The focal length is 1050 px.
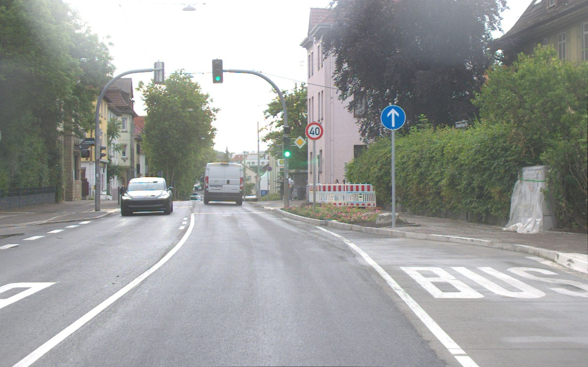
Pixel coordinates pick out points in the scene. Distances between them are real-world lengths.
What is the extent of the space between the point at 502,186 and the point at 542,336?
16471 millimetres

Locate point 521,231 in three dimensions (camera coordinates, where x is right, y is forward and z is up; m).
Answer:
(5.22, 23.88, -1.16)

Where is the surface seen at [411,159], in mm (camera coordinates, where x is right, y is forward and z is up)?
(3954, 34733, 654)

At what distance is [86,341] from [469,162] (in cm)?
2025

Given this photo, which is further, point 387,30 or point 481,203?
point 387,30

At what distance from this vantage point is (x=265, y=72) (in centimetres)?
4535

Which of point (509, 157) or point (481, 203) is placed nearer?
point (509, 157)

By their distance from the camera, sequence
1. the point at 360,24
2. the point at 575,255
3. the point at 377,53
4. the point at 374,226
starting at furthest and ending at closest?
the point at 360,24, the point at 377,53, the point at 374,226, the point at 575,255

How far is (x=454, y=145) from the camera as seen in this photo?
29.3 metres

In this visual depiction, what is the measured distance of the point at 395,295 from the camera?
12658mm

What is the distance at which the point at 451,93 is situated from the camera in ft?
140

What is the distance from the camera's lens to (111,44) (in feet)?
201

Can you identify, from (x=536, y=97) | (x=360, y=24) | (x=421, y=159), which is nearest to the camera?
(x=536, y=97)

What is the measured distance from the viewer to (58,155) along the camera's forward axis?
2386 inches

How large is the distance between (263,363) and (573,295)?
5902 millimetres

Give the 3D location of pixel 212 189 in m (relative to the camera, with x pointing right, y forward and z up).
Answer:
(-4.16, 55.15, -0.53)

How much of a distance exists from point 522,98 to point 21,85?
1074 inches

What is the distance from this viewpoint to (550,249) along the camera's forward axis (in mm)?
18718

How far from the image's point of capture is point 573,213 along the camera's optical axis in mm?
23059

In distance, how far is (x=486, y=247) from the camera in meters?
20.4

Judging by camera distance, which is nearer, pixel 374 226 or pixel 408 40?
pixel 374 226

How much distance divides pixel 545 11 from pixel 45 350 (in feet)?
140

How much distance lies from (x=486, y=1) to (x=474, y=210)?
16.6m
